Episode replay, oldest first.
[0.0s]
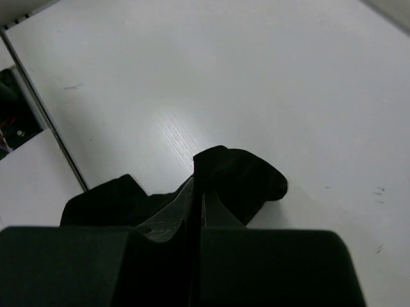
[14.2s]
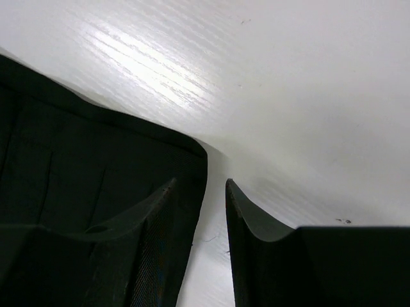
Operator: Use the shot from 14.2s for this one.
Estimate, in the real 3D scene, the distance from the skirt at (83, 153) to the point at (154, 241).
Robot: 11.9 cm or so.
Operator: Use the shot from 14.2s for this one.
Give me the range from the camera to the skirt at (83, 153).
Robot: Around 18.2 cm.
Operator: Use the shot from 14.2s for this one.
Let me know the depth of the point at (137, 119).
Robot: It's 18.4 cm away.
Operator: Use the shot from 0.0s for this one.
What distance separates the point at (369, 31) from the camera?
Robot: Approximately 52.8 cm.
